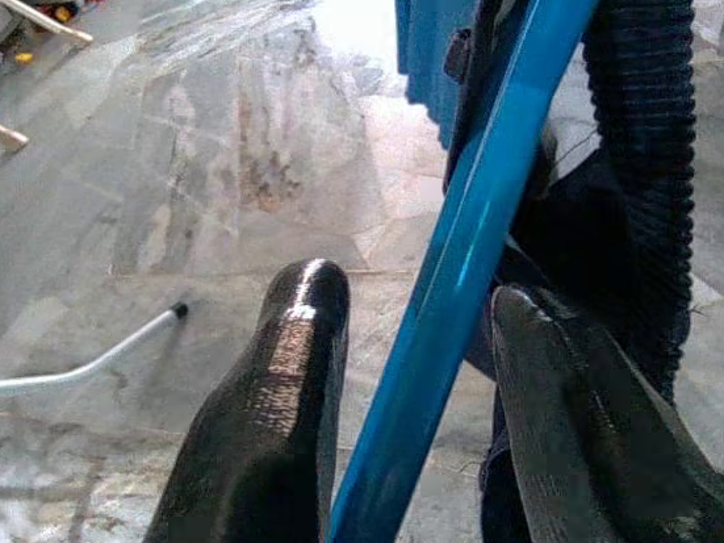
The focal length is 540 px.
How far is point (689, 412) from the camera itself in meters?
0.708

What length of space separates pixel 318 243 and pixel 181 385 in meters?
0.360

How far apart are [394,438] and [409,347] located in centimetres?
1.6

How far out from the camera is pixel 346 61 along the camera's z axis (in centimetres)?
139.2

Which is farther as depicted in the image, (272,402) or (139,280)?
(139,280)

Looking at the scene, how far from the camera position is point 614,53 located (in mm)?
129

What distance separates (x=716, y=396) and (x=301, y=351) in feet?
2.692

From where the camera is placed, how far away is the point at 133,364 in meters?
1.021

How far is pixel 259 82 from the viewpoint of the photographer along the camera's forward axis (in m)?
1.450

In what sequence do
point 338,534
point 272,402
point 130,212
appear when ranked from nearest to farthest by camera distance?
point 272,402 → point 338,534 → point 130,212

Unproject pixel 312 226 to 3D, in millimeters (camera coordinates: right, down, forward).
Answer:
(-100, -91, 1087)

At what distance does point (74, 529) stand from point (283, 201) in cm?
68.9

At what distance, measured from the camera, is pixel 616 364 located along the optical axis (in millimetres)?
66

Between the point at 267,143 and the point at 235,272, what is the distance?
37.1 centimetres

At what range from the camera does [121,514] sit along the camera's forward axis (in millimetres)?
863

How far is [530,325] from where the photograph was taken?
0.273 feet

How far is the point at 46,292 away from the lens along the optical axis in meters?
1.211

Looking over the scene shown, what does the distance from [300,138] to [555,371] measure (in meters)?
1.246

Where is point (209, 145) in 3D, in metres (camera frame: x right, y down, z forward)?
(-0.380, -0.316, 1.347)

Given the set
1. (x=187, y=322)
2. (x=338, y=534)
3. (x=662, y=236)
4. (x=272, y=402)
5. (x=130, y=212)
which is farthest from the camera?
(x=130, y=212)

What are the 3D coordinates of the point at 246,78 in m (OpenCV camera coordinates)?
(-0.318, -0.535, 1.481)

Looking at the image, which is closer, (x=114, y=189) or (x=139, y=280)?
(x=139, y=280)
